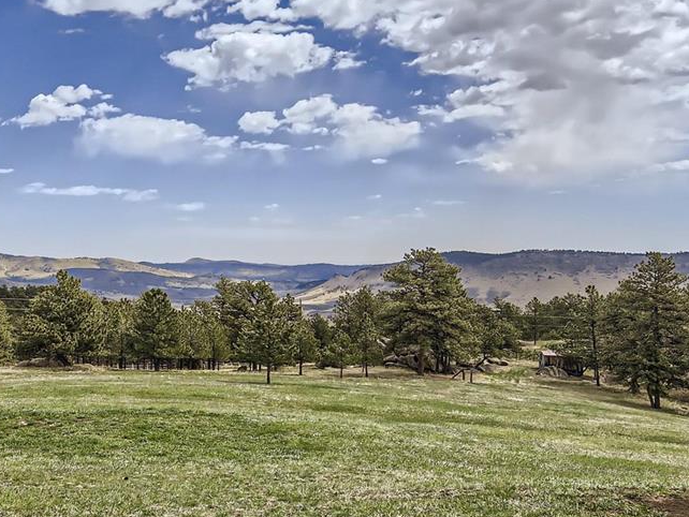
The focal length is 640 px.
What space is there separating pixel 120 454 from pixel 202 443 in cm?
470

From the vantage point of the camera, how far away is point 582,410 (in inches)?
2436

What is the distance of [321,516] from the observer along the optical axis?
20173 mm

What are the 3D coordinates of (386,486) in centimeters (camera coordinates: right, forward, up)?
(104, 2482, -836)

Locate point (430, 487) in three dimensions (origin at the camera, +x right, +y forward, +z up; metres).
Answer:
(2.53, 25.12, -8.33)

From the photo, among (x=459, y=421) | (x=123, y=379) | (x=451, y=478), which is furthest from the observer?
(x=123, y=379)

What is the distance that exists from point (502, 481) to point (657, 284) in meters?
73.2

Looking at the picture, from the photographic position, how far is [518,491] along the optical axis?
2524 cm

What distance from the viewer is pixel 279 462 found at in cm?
2803

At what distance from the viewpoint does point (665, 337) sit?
288 ft

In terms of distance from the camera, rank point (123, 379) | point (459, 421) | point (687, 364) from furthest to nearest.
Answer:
point (687, 364)
point (123, 379)
point (459, 421)

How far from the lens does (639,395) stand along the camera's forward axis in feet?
308

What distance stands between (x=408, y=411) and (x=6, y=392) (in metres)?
30.5

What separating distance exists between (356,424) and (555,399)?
3729 cm

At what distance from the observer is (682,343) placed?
84956 millimetres

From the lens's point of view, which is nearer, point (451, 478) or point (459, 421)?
point (451, 478)

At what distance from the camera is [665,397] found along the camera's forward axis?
9635cm

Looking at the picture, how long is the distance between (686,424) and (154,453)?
45.1m

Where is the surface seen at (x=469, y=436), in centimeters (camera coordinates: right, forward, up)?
(589, 3911, -990)

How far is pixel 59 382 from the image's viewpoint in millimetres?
55048

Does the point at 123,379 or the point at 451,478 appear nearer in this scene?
the point at 451,478

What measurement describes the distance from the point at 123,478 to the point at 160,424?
40.4ft
